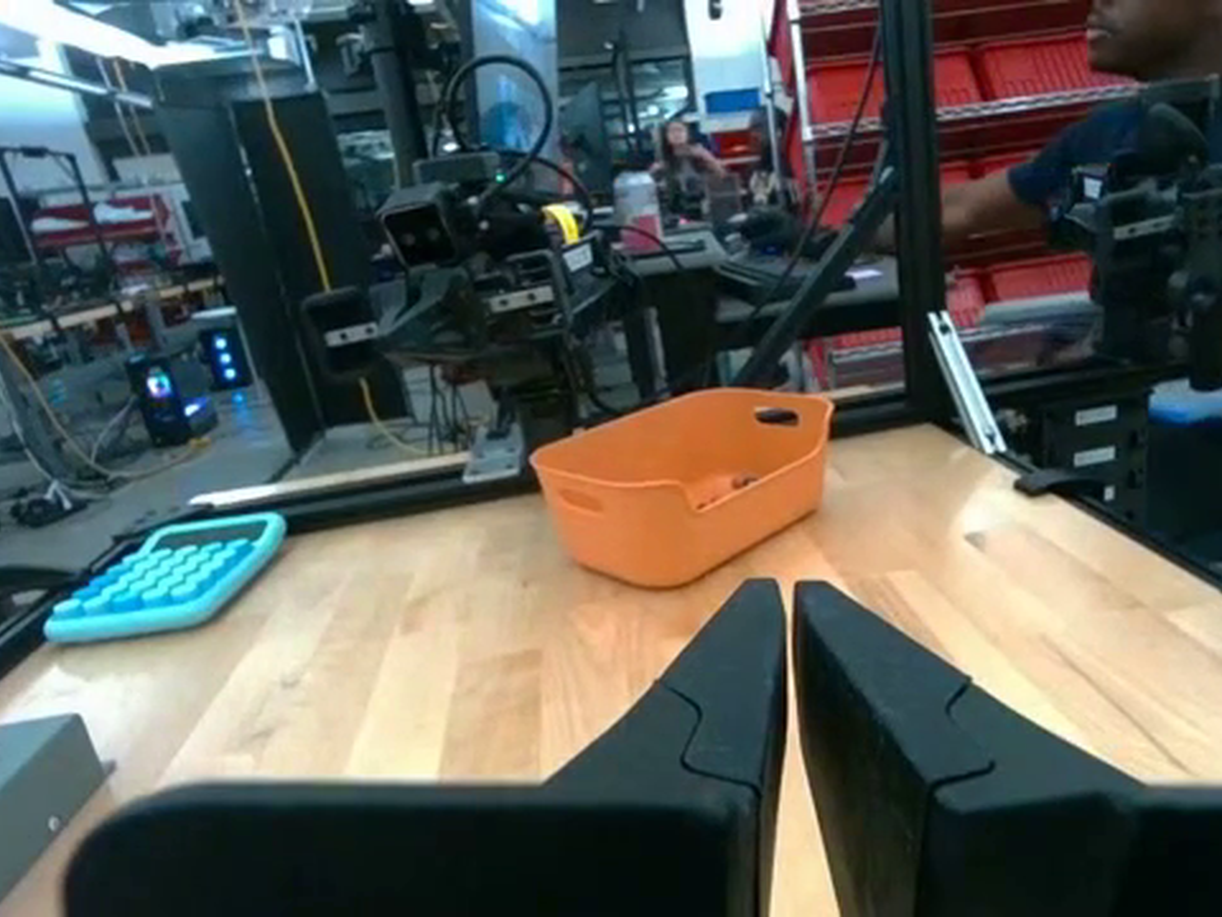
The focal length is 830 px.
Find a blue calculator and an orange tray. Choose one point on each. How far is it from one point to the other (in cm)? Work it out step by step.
Blue calculator: pixel (174, 582), depth ~ 57.2 cm
Orange tray: pixel (665, 510), depth ~ 51.2 cm
Difference in the image plane ~ 35.3 cm
Depth difference = 57.2 - 51.2 = 6.0 cm
Total distance = sqrt(difference in the image plane**2 + depth difference**2) = sqrt(35.3**2 + 6.0**2) = 35.8 cm
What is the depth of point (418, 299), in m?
0.545
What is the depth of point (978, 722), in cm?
6.6
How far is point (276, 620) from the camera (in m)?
0.559
